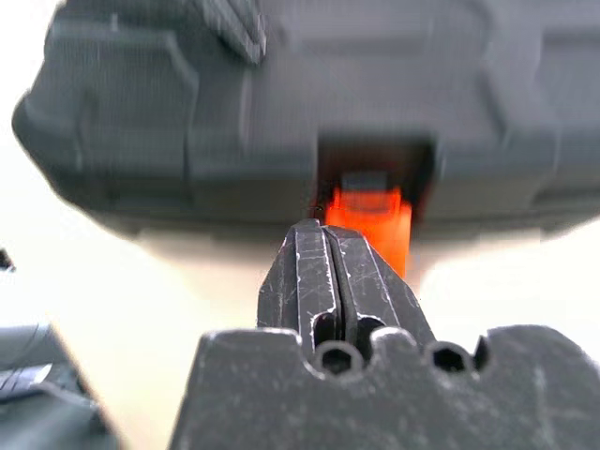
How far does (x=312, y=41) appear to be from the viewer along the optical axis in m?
0.13

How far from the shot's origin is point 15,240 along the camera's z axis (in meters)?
0.16

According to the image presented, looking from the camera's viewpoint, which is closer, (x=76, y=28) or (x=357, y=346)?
(x=357, y=346)

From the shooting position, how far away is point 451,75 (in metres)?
0.13

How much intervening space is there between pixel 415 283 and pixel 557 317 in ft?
0.18

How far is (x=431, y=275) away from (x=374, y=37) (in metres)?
0.10

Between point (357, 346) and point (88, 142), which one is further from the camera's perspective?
point (88, 142)

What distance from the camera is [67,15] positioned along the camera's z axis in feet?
0.46

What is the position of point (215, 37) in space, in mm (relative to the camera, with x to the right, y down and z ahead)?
(-29, -66, 134)

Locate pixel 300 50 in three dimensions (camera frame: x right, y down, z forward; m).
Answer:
(0.002, -0.060, 0.131)

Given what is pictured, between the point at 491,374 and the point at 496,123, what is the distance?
95mm

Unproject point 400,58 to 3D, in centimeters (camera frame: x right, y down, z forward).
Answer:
(3.7, -5.7, 13.1)

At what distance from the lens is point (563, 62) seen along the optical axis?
0.13m

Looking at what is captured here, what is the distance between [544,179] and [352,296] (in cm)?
8.9

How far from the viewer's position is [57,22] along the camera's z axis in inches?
5.41

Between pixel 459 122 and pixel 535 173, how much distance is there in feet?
0.09

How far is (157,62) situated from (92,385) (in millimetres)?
120

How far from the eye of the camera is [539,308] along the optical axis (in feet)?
0.48

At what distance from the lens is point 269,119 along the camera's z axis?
0.383 ft
